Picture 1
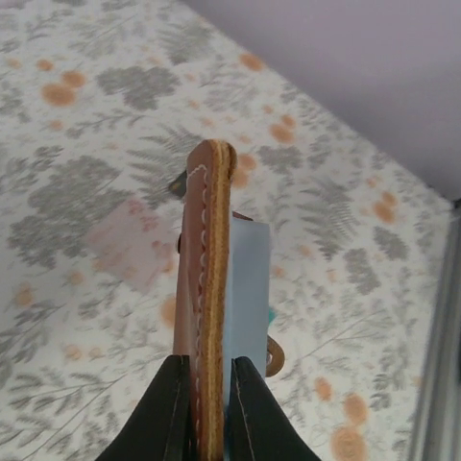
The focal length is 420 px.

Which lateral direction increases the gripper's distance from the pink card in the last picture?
Right.
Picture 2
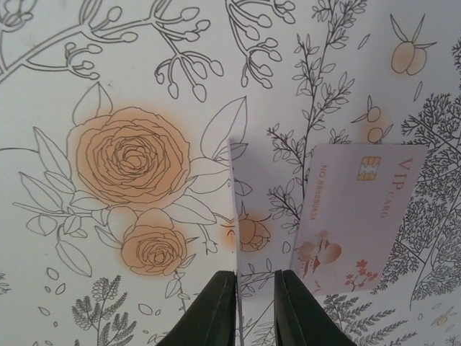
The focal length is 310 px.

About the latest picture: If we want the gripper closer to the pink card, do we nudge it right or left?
Right.
